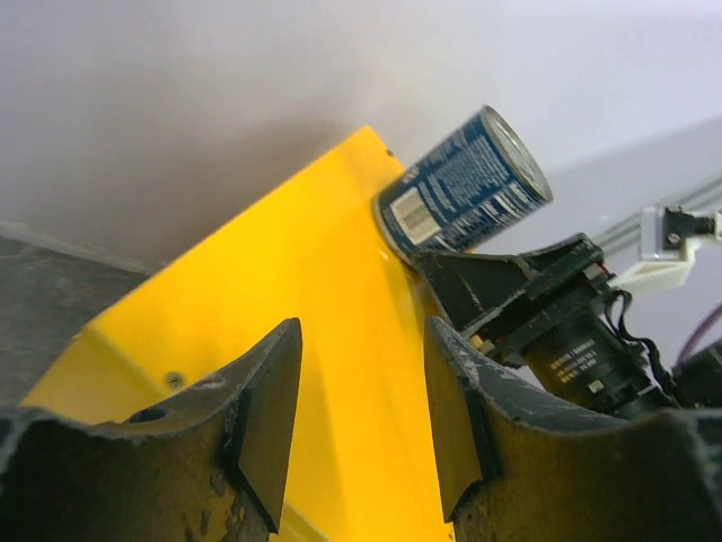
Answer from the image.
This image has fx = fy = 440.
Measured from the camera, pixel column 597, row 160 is 58.4 cm away.
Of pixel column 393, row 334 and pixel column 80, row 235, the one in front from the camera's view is pixel column 393, row 334.
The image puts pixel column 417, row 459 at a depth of 24.8 cm.
